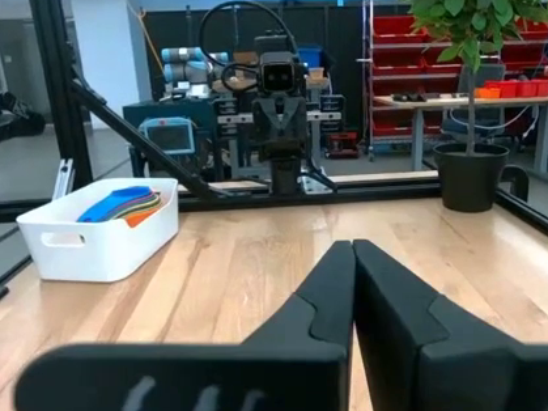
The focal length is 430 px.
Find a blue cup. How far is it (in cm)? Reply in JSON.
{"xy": [120, 195], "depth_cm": 58.8}
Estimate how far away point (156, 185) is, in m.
0.672
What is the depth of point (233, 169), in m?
2.935
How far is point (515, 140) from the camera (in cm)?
399.6
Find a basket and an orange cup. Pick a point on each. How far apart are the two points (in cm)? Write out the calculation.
Basket: at (85, 248), depth ≈ 49.4 cm
Orange cup: at (134, 220), depth ≈ 54.7 cm
Difference in the image plane ≈ 4.5 cm
Depth difference = 54.7 - 49.4 = 5.3 cm
Total distance = √(difference in the image plane² + depth difference²) = √(4.5² + 5.3²) = 7.0 cm
